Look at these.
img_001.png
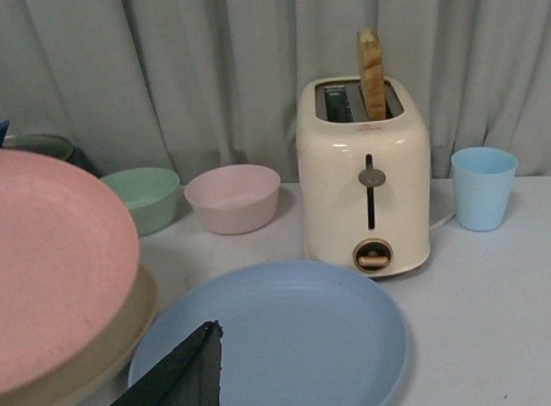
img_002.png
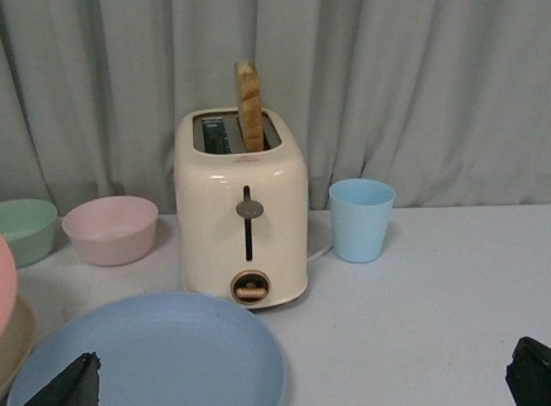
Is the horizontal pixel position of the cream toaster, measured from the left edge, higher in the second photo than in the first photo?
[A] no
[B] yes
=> A
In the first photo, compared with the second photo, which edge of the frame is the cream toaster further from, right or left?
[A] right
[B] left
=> B
